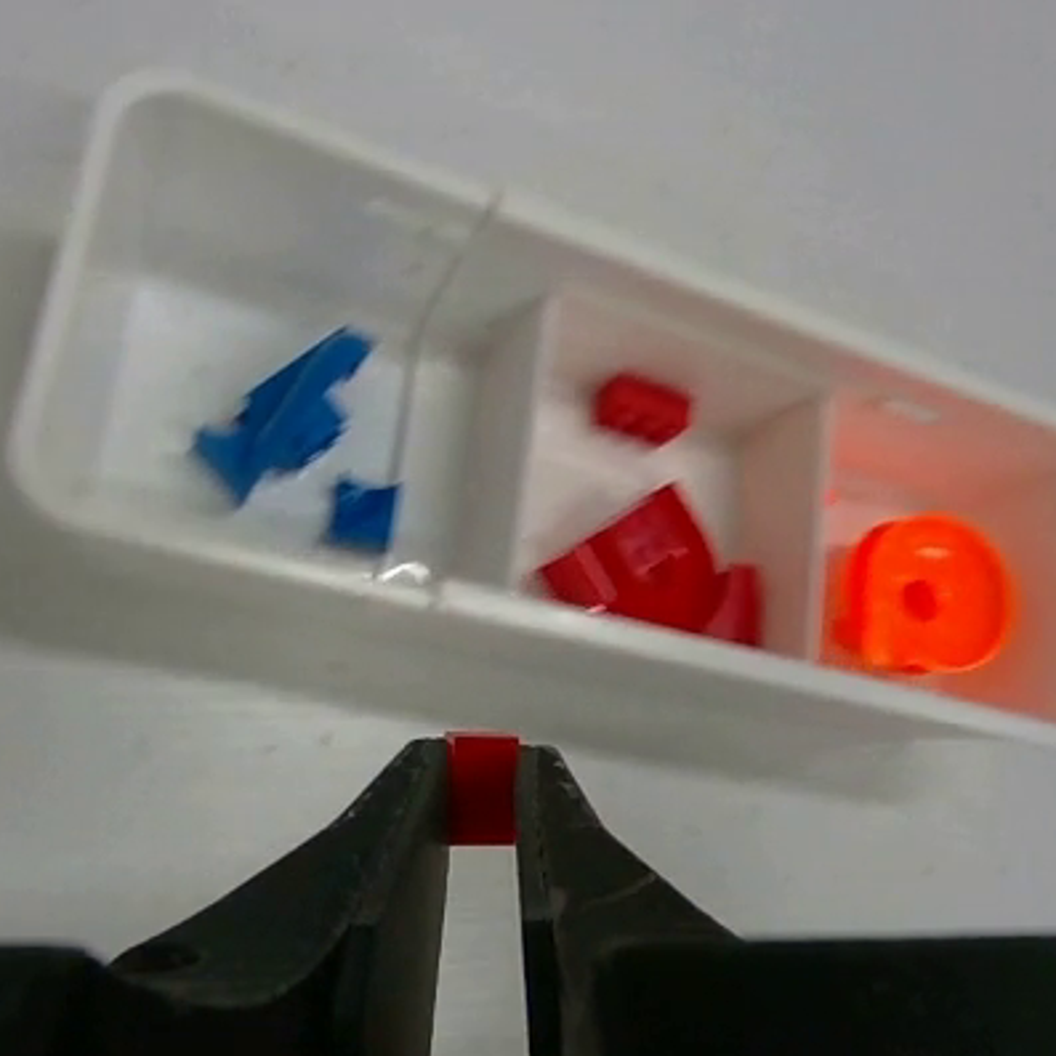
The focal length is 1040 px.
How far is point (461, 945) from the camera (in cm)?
26.7
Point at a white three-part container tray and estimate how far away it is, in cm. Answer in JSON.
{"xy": [214, 573], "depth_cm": 21.2}
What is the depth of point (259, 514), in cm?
26.0
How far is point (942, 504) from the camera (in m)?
0.343
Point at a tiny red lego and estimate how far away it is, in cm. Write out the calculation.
Position in the image: (482, 775)
Opposite edges: (482, 735), (482, 844)
Span in the image = 844 - 735 = 109 px
Physical span ≈ 1.6 cm
Distance = focal length * physical span / span in the image = 1040 * 1.6 / 109 = 15.3 cm
